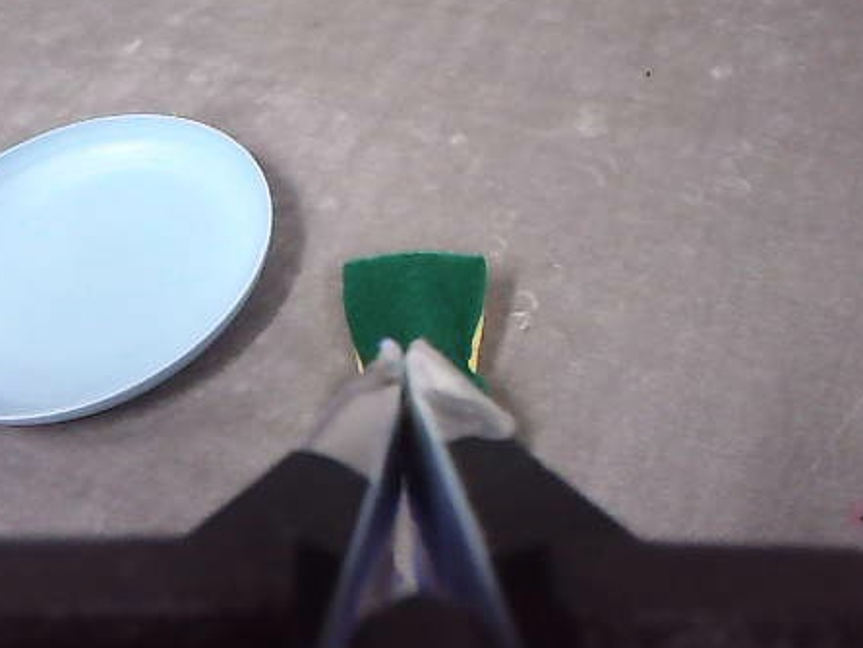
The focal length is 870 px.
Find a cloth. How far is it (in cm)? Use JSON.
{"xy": [418, 308], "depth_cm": 38.4}
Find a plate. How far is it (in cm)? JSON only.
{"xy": [76, 267], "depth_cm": 46.8}
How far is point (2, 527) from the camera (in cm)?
37.7
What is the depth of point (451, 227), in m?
0.459
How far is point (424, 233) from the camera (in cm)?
45.9
